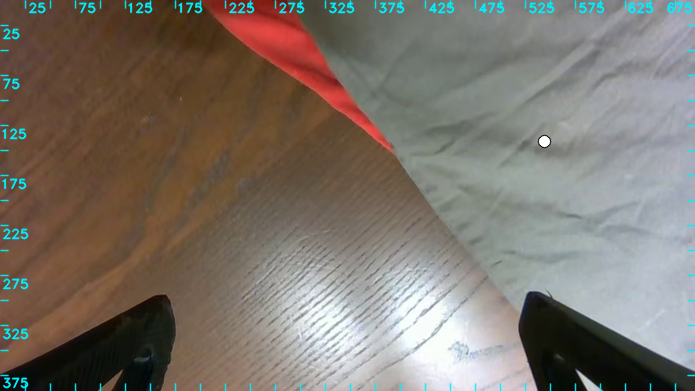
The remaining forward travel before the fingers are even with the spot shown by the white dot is 13 cm.
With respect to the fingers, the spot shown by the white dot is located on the right.
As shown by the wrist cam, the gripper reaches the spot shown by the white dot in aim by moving up.
